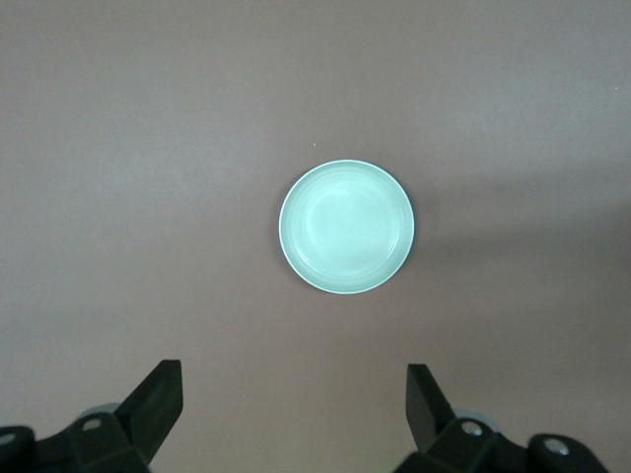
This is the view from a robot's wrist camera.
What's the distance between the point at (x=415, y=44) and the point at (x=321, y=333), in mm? 413 millimeters.
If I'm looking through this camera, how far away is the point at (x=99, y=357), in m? 0.578 meters.
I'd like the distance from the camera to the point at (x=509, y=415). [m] 0.576 meters.
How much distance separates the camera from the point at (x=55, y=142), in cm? 52.7 centimeters.
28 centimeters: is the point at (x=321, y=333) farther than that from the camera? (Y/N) Y.
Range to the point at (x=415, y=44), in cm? 49.1 centimeters.
